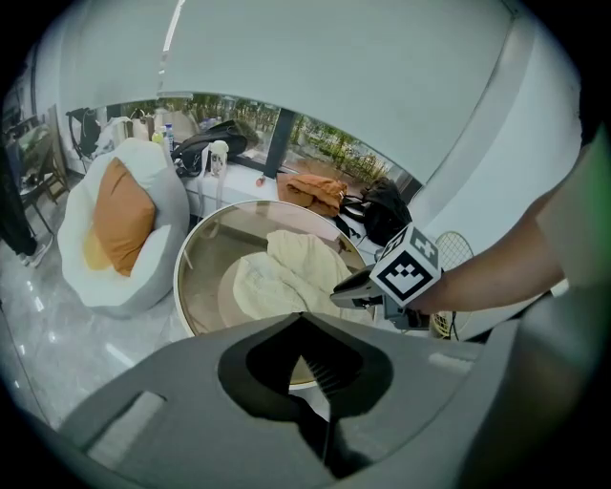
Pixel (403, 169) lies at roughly 26.8 inches from the camera.
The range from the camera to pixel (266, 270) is 13.5 inches.
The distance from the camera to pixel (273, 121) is 31.2 inches.
